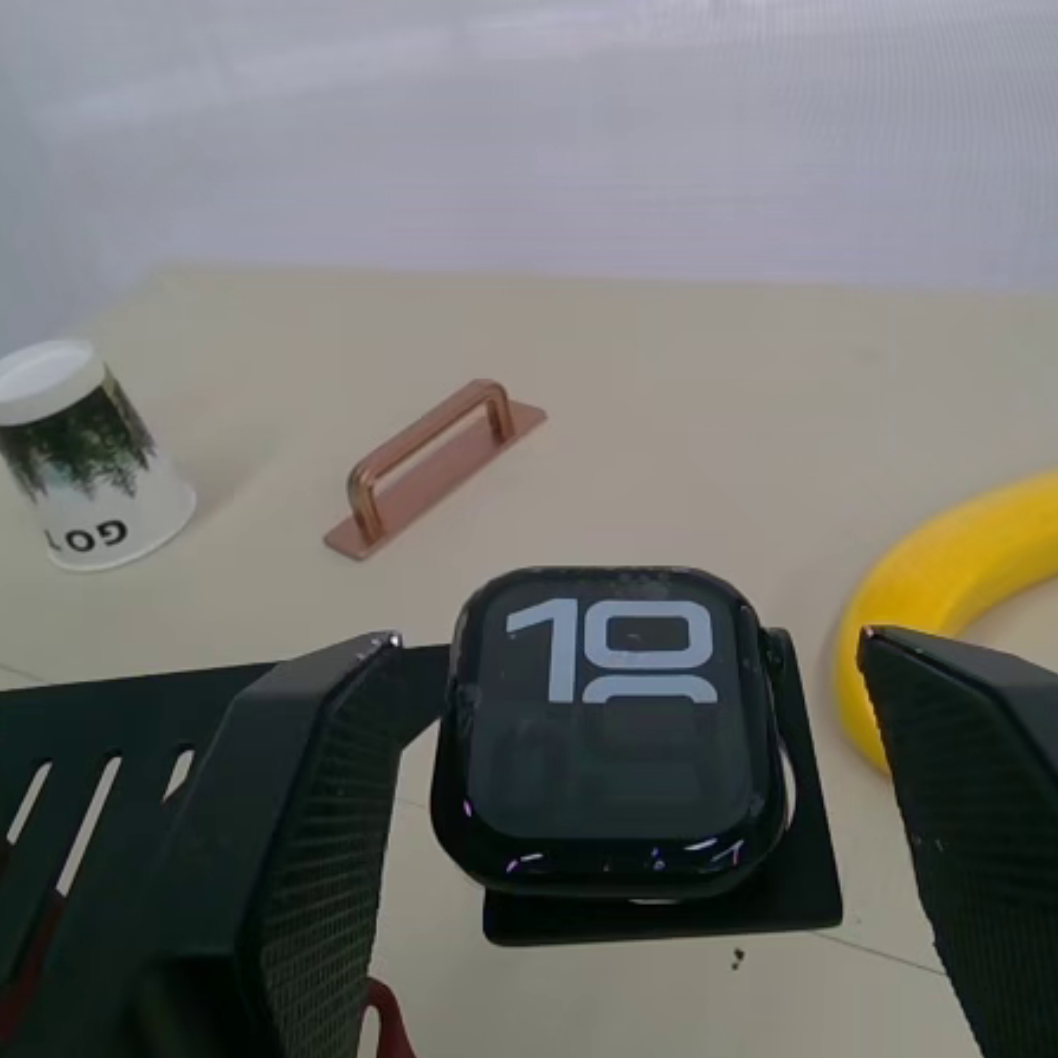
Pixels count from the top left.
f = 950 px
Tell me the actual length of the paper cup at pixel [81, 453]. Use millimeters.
113 mm.
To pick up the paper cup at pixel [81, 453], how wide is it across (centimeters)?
6.4 cm.
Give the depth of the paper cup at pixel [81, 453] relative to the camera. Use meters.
0.435 m.
